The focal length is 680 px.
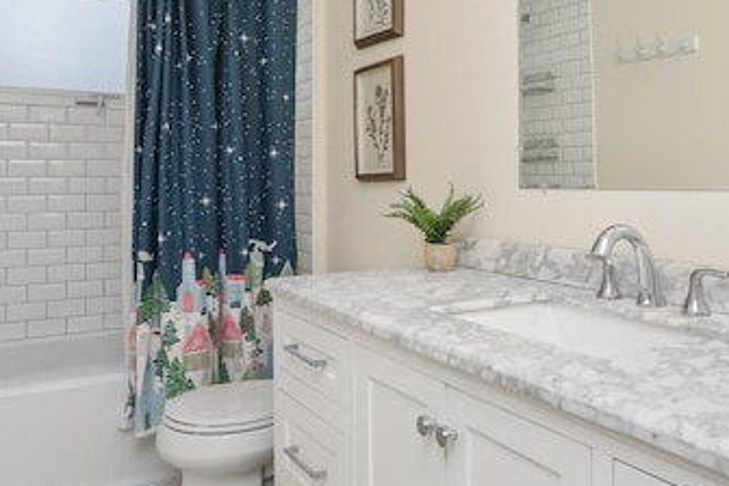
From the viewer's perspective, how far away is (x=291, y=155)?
2834 millimetres

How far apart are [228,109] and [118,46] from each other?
110cm

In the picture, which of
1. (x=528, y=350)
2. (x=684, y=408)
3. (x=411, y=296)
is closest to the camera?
(x=684, y=408)

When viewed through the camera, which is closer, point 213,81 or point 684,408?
point 684,408

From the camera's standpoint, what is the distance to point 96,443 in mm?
2628

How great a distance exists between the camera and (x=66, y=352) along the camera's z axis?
331 centimetres

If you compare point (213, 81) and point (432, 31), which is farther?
point (213, 81)

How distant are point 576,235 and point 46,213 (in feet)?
8.44

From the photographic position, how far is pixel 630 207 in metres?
1.48

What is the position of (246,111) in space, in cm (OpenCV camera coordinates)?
(-46, -53, 271)

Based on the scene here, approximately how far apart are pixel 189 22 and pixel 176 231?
0.79 metres

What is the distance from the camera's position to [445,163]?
2.09 meters

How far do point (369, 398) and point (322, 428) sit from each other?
257 millimetres

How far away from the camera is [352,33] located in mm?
2579

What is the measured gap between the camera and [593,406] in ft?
2.63

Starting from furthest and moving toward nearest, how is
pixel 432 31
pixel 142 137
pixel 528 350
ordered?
pixel 142 137
pixel 432 31
pixel 528 350

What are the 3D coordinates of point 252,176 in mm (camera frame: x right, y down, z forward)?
(-433, -268, 2729)

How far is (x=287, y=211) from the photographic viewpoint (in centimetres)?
279

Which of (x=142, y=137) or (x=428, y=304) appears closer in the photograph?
(x=428, y=304)

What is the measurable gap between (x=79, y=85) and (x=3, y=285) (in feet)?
3.18

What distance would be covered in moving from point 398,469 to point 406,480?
0.10 ft

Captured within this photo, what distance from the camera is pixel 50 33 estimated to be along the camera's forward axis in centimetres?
325

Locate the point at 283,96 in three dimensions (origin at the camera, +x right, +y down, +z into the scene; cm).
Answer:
(-32, -60, 277)
